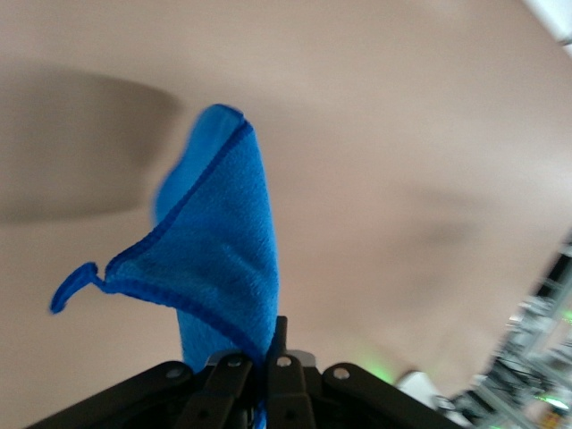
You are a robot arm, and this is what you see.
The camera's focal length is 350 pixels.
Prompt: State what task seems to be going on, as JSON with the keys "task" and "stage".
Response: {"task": "handling a cloth, perhaps to fold or move it", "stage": "cloth held in the gripper"}

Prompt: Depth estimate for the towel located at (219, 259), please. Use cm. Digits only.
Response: 14.1

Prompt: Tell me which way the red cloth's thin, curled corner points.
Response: The cloth is blue; that corner points left.

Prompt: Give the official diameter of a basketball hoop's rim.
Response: 18 inches (about 46 cm)

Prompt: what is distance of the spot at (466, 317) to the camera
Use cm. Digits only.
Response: 110.7

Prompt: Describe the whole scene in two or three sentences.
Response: A black gripper at the bottom of the view holds a blue cloth that sticks up and folds over to one side. Behind it is a plain beige surface with soft shadows. At the right edge there is blurry metallic equipment with some green lights.

